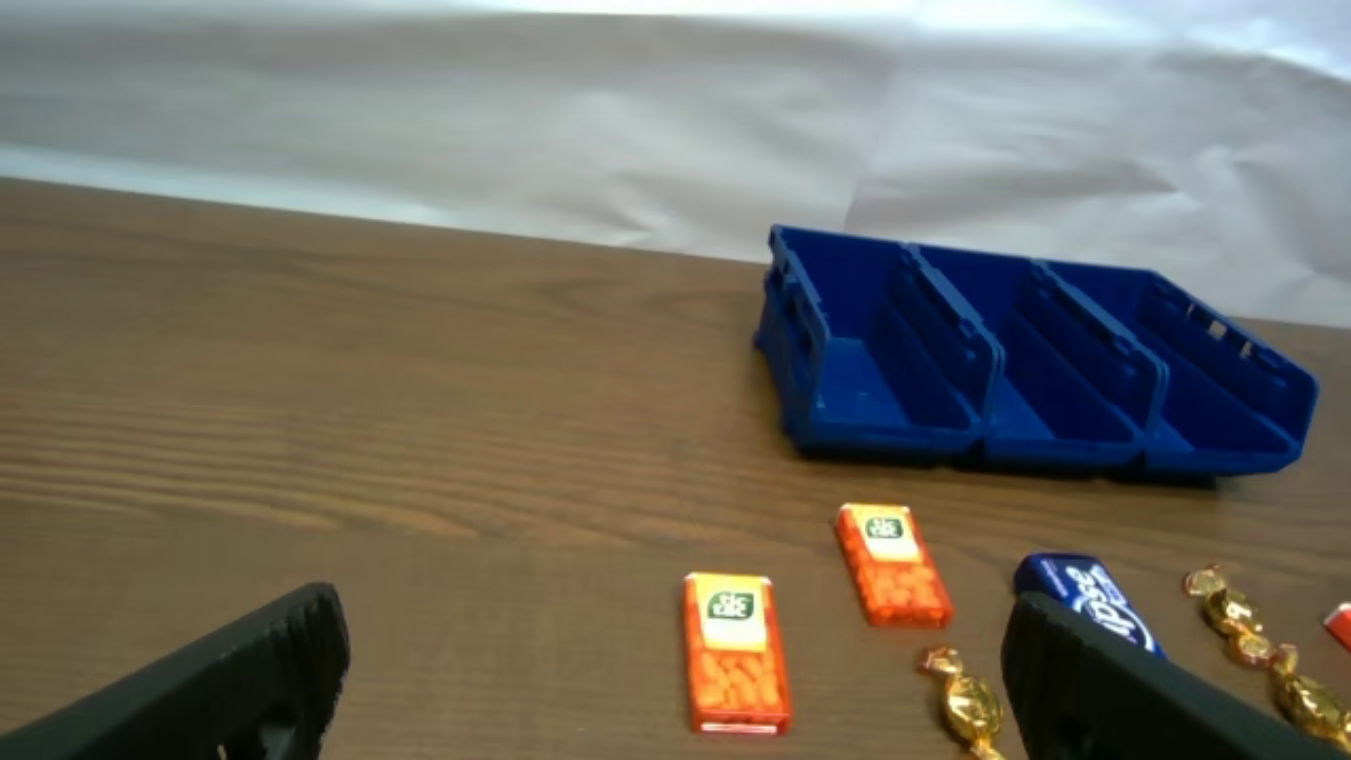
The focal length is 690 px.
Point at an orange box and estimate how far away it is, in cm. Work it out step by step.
Pixel: (733, 644)
Edges: (689, 656), (782, 650)
Size in the image = √((782 − 689)² + (656 − 650)²) = 93 px
True size ≈ 3.7 cm
Distance from the camera = focal length × true size / size in the image = 690 × 3.7 / 93 = 27.5 cm
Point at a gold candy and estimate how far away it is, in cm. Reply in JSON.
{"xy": [974, 708], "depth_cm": 26.1}
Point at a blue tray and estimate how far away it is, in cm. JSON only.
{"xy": [986, 357], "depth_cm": 36.7}
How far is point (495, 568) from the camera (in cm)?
29.9
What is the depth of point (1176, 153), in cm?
57.8
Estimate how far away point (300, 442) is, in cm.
34.9
